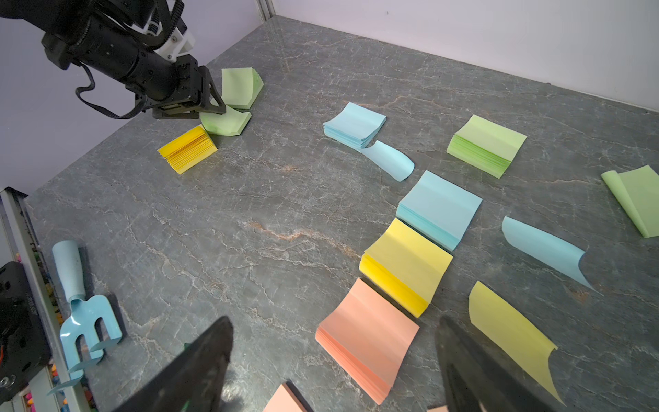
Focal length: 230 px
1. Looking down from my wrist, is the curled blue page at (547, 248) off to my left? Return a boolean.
False
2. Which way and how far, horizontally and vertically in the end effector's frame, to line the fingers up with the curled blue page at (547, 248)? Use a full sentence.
Aligning the claw with the curled blue page at (547, 248) in the gripper's frame takes 23.9 centimeters right and 7.1 centimeters down.
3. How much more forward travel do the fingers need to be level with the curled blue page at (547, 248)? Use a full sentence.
Depth-wise, along the approach, the curled blue page at (547, 248) lies in front of the fingers by 14.6 centimeters.
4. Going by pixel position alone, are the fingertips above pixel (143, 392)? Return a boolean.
True.
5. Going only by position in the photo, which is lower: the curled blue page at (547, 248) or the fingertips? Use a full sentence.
In the photo, the fingertips appear lower than the curled blue page at (547, 248).
